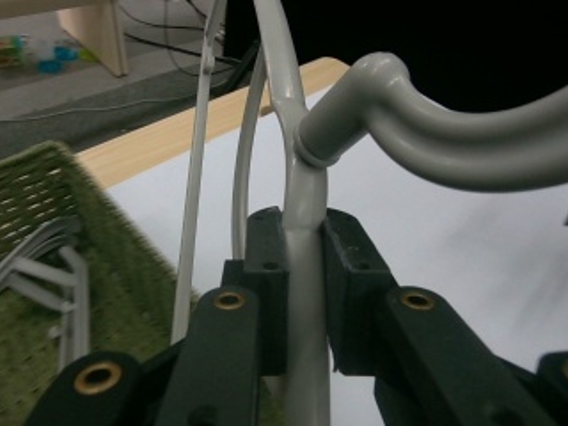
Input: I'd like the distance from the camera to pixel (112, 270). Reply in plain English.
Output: Pixel (112, 270) lies at roughly 14.0 inches from the camera.
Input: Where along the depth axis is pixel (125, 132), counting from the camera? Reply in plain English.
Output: The camera sees pixel (125, 132) at a depth of 50.3 inches.
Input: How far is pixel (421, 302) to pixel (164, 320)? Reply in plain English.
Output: Taking depth into account, pixel (421, 302) and pixel (164, 320) are 11.0 inches apart.
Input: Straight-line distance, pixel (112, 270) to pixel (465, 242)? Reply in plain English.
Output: The actual distance between pixel (112, 270) and pixel (465, 242) is close to 15.9 inches.
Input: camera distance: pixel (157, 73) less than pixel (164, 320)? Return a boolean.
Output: false
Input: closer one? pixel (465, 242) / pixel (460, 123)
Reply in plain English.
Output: Between pixel (465, 242) and pixel (460, 123), the one that comes first in depth is pixel (460, 123).
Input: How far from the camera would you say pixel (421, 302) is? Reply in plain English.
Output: From the viewpoint of this photo, pixel (421, 302) is 2.9 inches away.
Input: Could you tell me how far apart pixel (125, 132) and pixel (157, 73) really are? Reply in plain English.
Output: The distance of pixel (125, 132) from pixel (157, 73) is about 15.5 inches.
